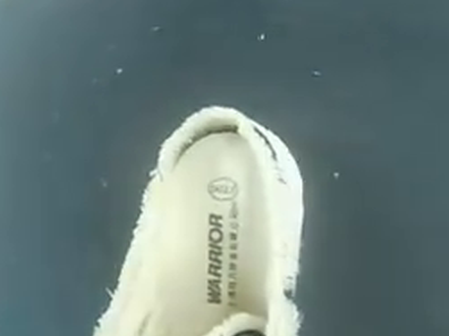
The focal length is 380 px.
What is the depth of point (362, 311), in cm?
20.3
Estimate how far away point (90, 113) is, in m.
0.261
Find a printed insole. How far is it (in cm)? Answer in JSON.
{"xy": [208, 265], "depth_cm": 17.3}
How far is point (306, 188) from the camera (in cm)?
21.2
